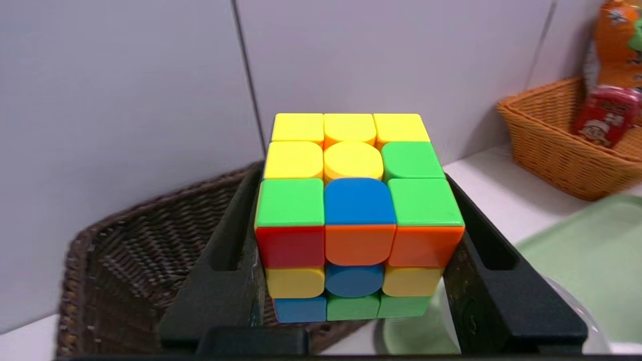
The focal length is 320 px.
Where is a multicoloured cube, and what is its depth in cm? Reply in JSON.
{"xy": [359, 222], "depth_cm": 9.0}
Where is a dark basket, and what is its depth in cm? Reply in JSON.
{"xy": [132, 254], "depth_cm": 30.4}
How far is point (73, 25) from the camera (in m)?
0.220
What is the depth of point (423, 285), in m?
0.111
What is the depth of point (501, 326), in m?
0.070
